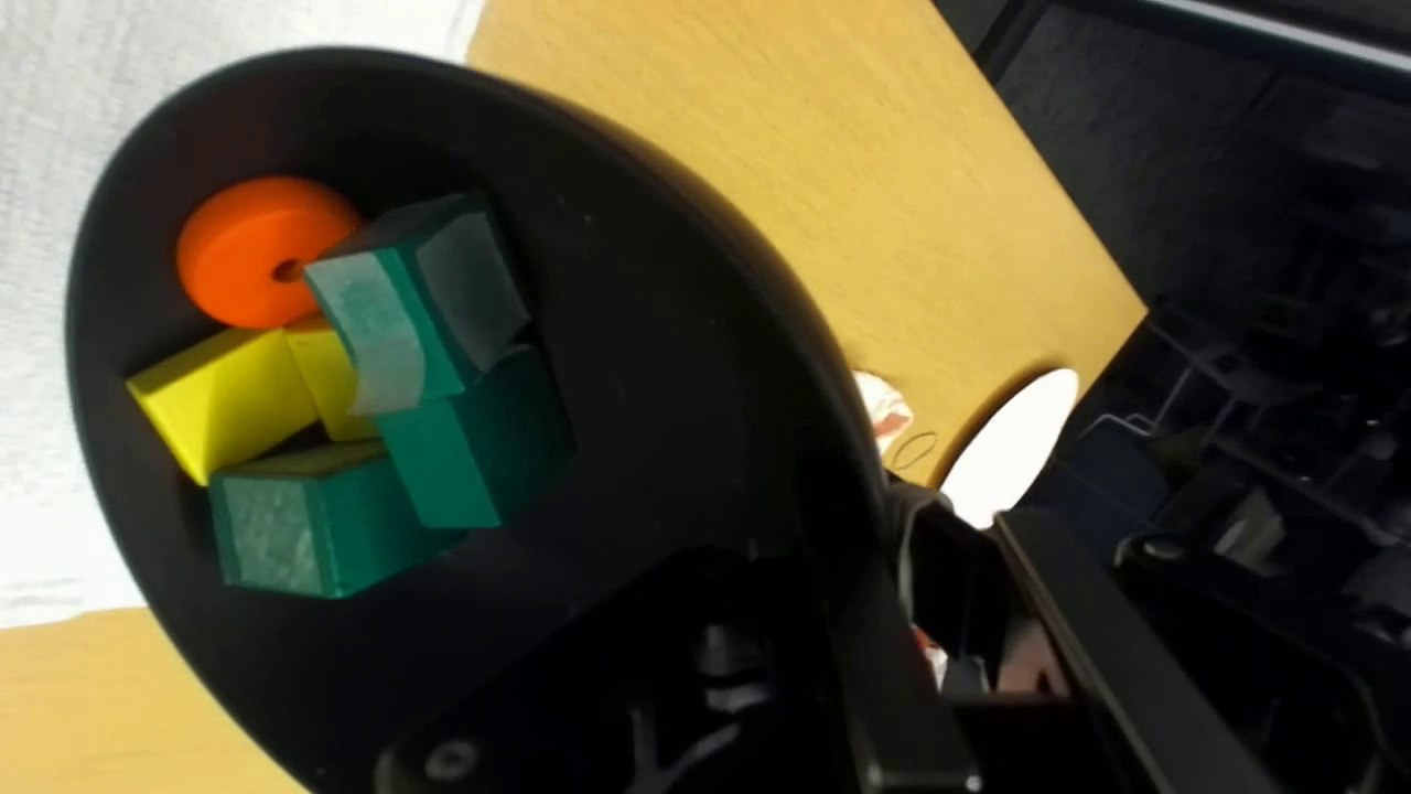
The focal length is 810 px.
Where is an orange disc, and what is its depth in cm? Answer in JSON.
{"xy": [245, 236], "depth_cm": 14.8}
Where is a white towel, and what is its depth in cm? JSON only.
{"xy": [39, 254], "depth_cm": 25.4}
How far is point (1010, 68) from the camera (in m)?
2.178
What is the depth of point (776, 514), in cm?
16.5
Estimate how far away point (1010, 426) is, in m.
0.833
